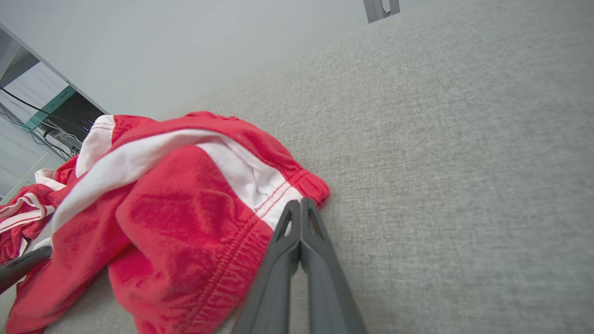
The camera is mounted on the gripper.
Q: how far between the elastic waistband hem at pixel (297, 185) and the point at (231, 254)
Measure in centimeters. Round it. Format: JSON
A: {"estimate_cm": 4}
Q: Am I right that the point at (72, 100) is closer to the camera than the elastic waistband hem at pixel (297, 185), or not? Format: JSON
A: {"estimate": false}
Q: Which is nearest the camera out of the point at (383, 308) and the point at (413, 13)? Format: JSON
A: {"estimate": "point at (383, 308)"}
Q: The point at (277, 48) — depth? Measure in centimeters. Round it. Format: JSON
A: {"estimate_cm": 57}
